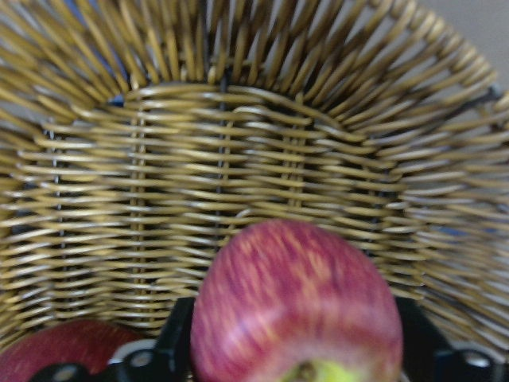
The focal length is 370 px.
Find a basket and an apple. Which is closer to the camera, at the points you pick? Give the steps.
Basket: at (167, 125), depth ~ 14.5 cm
Apple: at (294, 306), depth ~ 9.7 cm
Compare the depths: 9.7 < 14.5
Closer: apple
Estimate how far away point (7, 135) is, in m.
0.132
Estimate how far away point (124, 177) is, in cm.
15.3
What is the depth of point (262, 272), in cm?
10.4
